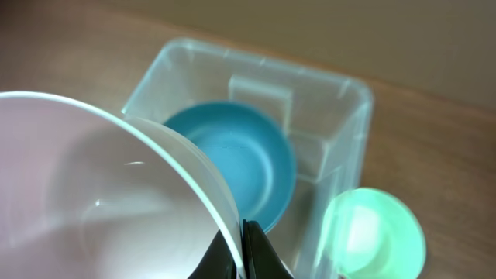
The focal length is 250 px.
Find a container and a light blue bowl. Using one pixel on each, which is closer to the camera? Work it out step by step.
Container: at (315, 101), depth ≈ 34.1 cm
Light blue bowl: at (240, 139), depth ≈ 37.7 cm
Comparison: 34.1 < 37.7
Closer to the camera: container
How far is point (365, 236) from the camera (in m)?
0.346
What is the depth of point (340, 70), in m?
0.479
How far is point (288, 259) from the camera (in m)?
0.338
